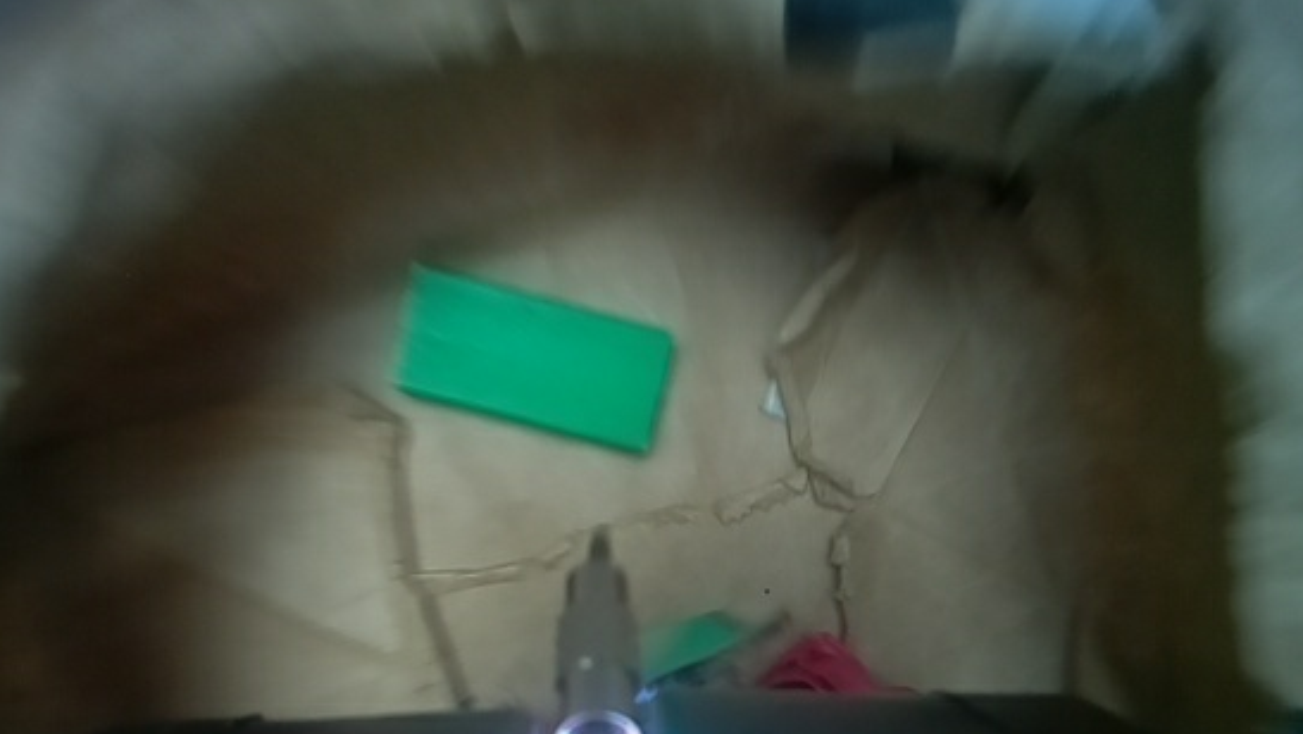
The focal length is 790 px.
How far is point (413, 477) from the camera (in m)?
0.194
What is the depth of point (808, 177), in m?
0.192
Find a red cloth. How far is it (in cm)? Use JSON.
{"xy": [818, 666], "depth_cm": 18.4}
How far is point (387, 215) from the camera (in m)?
0.177
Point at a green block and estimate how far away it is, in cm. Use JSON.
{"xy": [489, 349], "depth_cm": 18.1}
